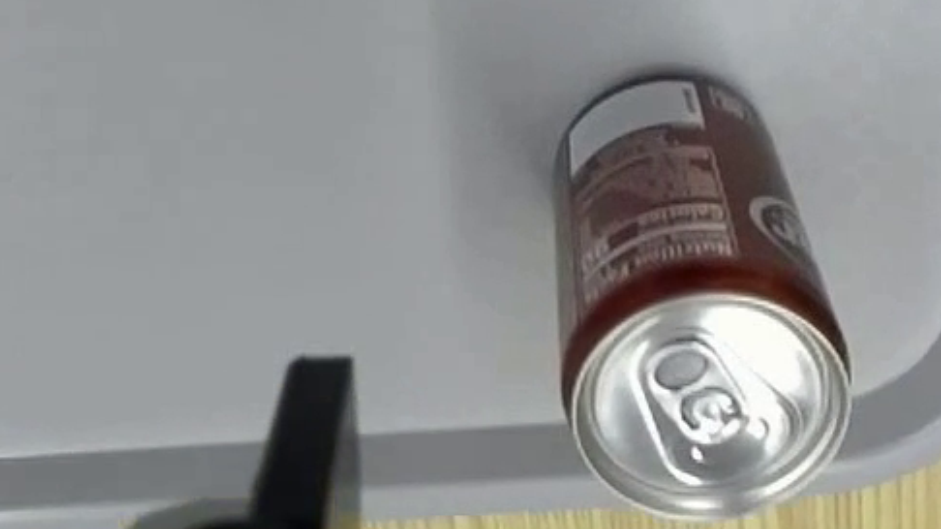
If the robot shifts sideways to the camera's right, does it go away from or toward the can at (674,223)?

toward

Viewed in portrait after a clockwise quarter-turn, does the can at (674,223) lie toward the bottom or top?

bottom

